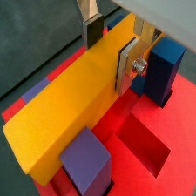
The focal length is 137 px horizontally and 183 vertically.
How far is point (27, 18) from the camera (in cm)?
30.4
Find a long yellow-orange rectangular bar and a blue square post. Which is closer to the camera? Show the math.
Long yellow-orange rectangular bar: at (72, 113), depth ~ 10.3 cm
Blue square post: at (165, 67), depth ~ 15.7 cm
Comparison: 10.3 < 15.7
Closer: long yellow-orange rectangular bar
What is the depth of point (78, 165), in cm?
10.5
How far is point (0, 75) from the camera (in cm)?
28.0
